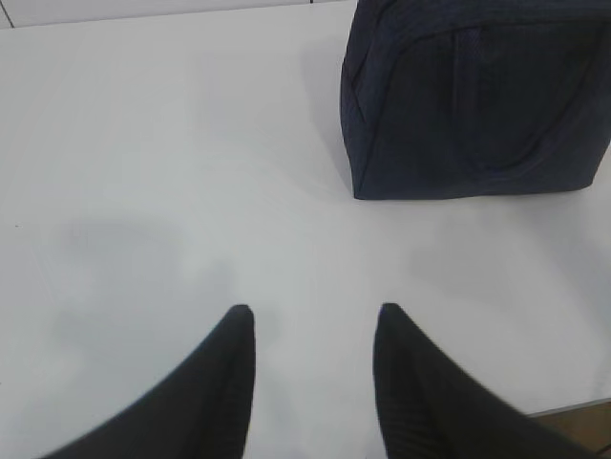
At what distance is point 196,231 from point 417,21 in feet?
0.721

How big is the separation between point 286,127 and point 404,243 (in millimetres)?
164

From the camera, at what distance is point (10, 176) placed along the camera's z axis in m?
0.391

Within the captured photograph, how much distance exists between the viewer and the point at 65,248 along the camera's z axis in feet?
1.153

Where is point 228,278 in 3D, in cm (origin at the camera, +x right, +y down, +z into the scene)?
(-5.9, 4.6, 34.4)

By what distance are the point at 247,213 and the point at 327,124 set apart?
136 millimetres

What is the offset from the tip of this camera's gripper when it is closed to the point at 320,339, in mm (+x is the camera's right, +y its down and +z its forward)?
(6, 52, 199)

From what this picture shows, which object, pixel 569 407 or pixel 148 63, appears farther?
pixel 148 63

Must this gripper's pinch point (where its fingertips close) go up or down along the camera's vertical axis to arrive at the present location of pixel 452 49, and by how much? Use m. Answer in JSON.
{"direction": "up", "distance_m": 0.126}

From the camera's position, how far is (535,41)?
26.6cm

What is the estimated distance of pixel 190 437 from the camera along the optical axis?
2.57 inches

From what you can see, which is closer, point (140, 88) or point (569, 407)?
point (569, 407)

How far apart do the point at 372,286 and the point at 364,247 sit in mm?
36

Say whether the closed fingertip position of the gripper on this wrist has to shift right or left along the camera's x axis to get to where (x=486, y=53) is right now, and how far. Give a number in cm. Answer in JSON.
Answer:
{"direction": "right", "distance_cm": 9.9}

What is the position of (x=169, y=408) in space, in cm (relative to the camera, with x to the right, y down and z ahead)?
(-2.2, 3.0, 7.4)

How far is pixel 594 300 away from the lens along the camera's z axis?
355 millimetres

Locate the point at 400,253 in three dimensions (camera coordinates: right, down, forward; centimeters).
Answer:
(7.3, 3.0, 37.0)

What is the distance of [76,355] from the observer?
301 millimetres

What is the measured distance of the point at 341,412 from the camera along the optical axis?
0.953ft

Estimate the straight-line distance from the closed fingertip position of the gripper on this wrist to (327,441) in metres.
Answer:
0.188

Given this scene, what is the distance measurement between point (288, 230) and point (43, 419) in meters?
0.202

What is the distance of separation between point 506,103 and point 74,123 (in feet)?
1.206

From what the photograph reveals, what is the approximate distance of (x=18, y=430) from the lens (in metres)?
0.271

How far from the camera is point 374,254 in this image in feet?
1.206
